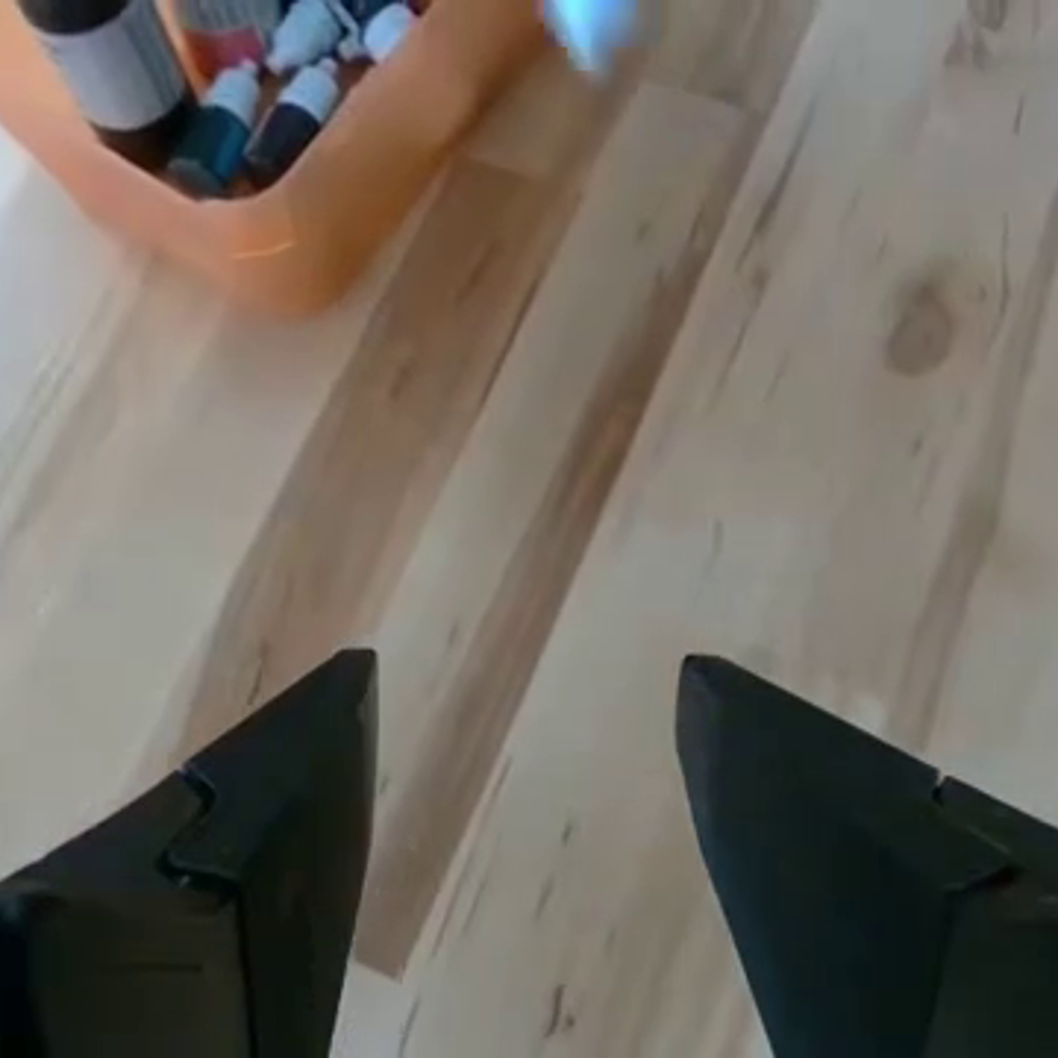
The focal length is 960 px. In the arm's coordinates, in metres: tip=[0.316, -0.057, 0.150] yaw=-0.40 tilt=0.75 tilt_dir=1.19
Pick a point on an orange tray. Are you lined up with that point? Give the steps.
Orange tray: pixel (283, 245)
Where the gripper would land, going straight down: (510, 833)
Offset right in the image ~ -0.056 m
Offset up in the image ~ 0.141 m
Image right, in the arm's axes = (cos(yaw), sin(yaw)) = (cos(-0.40), sin(-0.40)) = (0.921, -0.389)
Image up, in the arm's axes = (-sin(yaw), cos(yaw)) = (0.389, 0.921)
Move = offset right * image right + offset up * image up = -0.056 * (0.921, -0.389) + 0.141 * (0.389, 0.921) = (0.003, 0.152) m
Goal = tip + move = (0.316, -0.057) + (0.003, 0.152) = (0.319, 0.095) m
Length of the move = sqrt(0.003**2 + 0.152**2) = 0.152 m
Lined up (within 0.02 m)? 0.152 >= 0.02, so no
